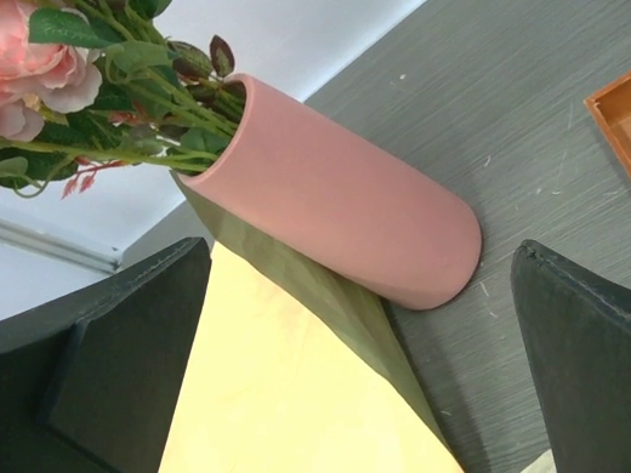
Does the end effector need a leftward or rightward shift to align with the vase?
Left!
